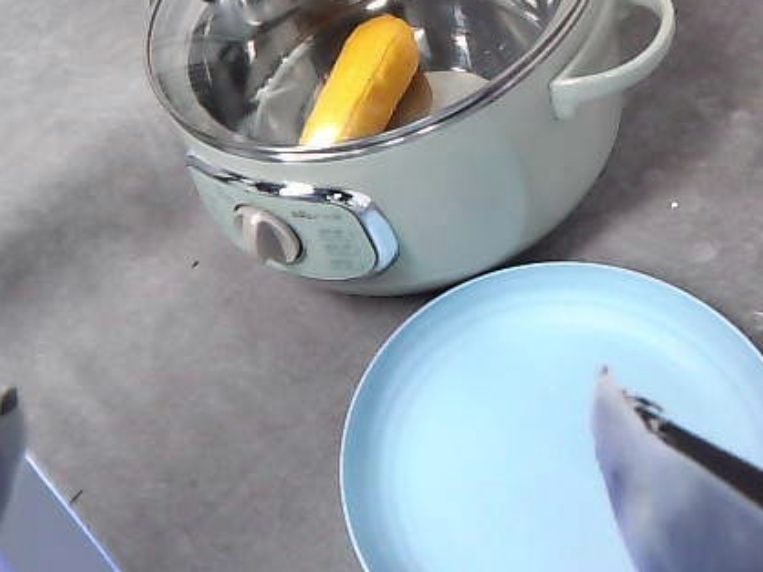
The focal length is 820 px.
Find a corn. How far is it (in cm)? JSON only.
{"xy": [356, 83], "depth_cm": 46.6}
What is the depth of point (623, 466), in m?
0.122
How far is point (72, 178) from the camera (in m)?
0.632
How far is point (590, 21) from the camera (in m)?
0.371
